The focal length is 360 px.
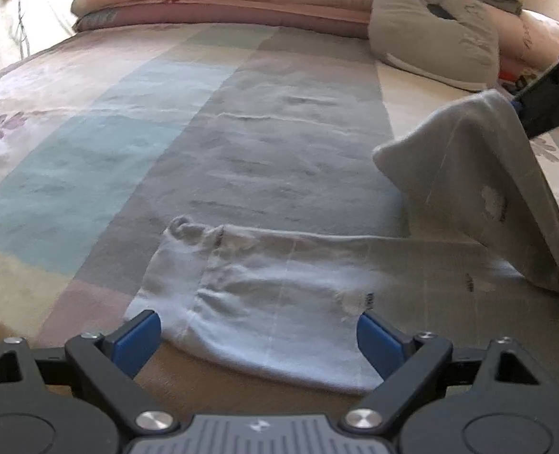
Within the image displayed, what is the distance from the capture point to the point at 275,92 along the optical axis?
477mm

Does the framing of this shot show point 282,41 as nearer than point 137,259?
No

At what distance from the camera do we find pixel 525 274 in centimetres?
23.0

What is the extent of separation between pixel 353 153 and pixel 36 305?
0.32 m

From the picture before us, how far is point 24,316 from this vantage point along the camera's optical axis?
0.19 meters

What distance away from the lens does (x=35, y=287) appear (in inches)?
8.33

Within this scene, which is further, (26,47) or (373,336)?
(26,47)

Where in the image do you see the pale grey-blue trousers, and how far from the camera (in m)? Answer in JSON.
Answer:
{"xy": [277, 286], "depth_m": 0.226}

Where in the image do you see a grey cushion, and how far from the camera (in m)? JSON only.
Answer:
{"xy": [435, 29], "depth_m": 0.610}

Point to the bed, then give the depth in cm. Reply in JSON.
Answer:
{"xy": [177, 134], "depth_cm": 37.3}

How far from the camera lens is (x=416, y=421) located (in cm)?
5.7

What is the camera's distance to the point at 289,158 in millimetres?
344

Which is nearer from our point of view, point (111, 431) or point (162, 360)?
point (111, 431)

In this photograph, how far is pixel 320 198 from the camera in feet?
0.99

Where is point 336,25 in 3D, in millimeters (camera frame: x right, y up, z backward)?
(154, 527, -814)

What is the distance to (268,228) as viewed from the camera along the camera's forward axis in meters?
0.27

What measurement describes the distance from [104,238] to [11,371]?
0.20 m

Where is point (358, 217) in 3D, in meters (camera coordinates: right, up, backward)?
(0.065, 0.008, -0.287)

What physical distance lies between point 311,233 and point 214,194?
9.0cm

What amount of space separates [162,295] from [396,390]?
0.570 feet
